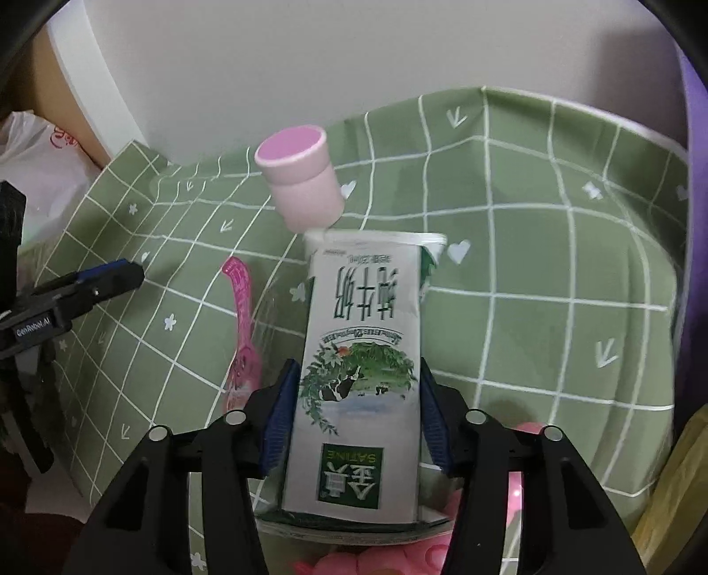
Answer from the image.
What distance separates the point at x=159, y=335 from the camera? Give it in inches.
The depth is 6 in.
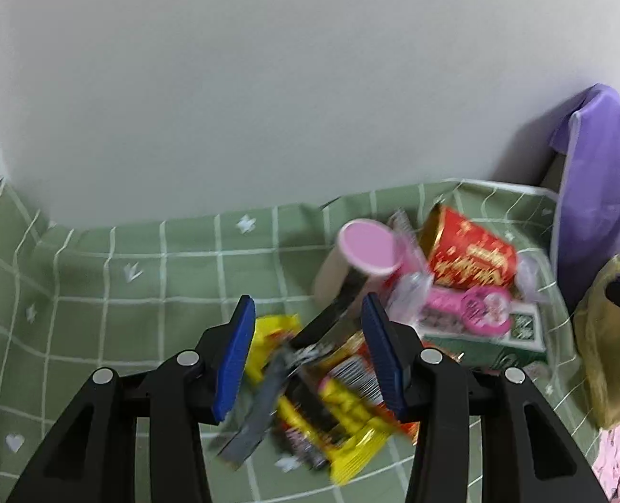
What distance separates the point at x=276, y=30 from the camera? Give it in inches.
The depth is 6 in.
